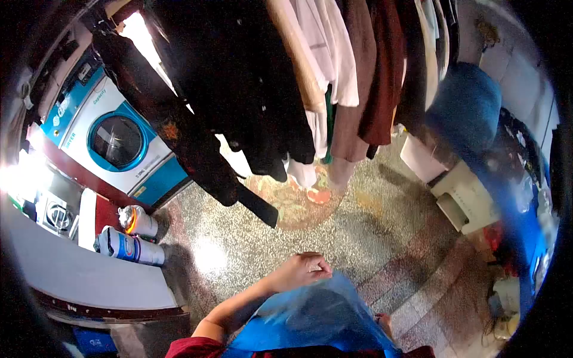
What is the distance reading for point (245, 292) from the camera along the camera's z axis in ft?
1.010

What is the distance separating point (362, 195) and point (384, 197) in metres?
0.217

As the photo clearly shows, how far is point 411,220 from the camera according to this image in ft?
4.202

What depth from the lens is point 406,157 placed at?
1487 mm

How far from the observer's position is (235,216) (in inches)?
65.65

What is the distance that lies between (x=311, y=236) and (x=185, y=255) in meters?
1.287

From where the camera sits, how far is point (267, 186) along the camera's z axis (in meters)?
1.738

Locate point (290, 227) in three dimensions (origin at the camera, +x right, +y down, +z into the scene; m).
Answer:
(0.045, 0.468, 1.491)

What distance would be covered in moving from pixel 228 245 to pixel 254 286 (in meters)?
1.352

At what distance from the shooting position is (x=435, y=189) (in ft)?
4.169

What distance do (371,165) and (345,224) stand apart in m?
0.620

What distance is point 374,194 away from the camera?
1.460 metres

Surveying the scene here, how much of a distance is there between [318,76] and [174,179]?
2.134 m

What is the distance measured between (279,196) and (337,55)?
55.19 inches

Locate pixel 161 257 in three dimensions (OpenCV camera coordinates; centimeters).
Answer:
(-133.2, 92.8, 148.9)

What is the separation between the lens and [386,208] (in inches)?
54.52

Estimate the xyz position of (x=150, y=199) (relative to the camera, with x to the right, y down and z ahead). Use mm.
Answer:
(-1514, 320, 1660)

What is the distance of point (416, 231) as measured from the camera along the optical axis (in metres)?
1.220
